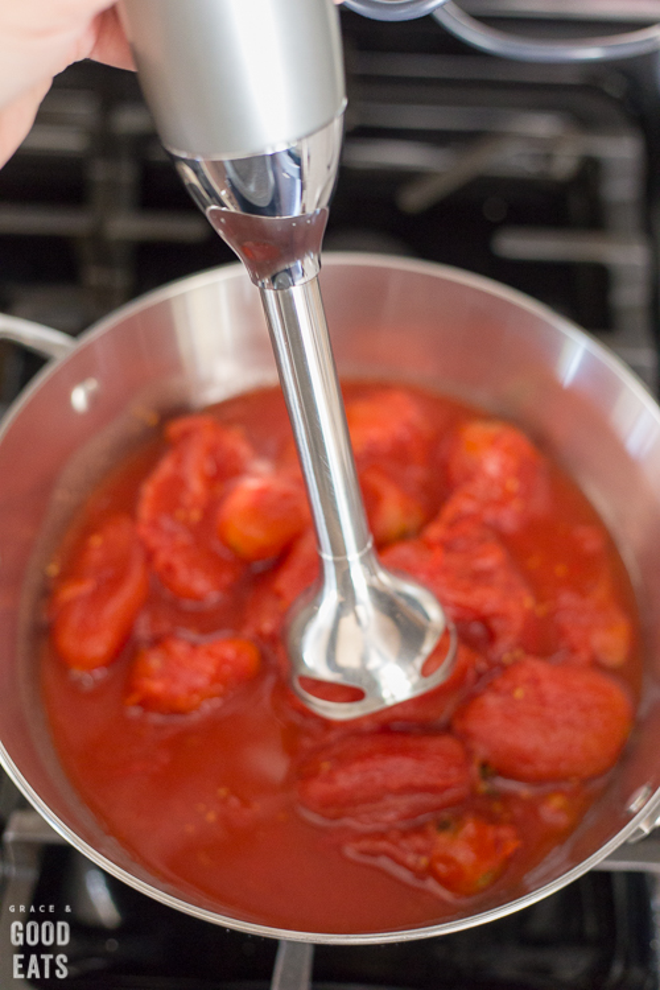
Tell me if the red tomato near (190, 507) is nearer to the camera than 14 inches. No
What's the depth of the red sauce in pot near (232, 705) in this frame? Roughly is fine. Don't use digits. Twenty inches
Check whether the distance from the camera to the surface at (626, 264) exceeds 48 inches. No
From this vantage point, how far off is the surface at (599, 523)? Roughly is fine. Don't use digits. Twenty-two inches
Check: the surface at (378, 623) nearer than 40 inches to camera? Yes
Would you say the surface at (531, 339) lies more than 15 inches from where the camera is? Yes
Measure the straight-line distance from the surface at (531, 339) to the red tomato near (190, 507). Roughly is fine. Don't use digits. Six inches
Now find how far the red sauce in pot near (232, 705) is from the surface at (378, 623). Roughly is fine. Don't use digits. Three inches
